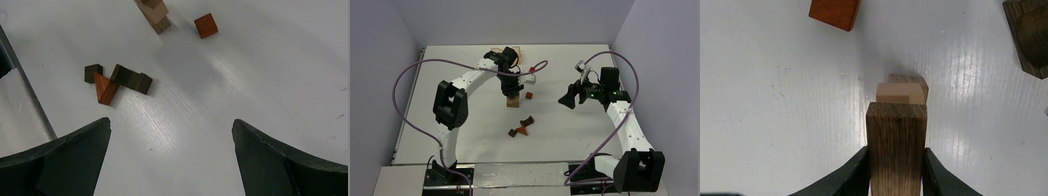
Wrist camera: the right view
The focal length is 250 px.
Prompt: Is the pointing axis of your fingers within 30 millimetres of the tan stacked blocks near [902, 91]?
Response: Yes.

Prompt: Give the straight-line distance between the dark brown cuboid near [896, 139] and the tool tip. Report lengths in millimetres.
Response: 24

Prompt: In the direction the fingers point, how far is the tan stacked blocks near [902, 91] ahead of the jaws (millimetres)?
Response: 35

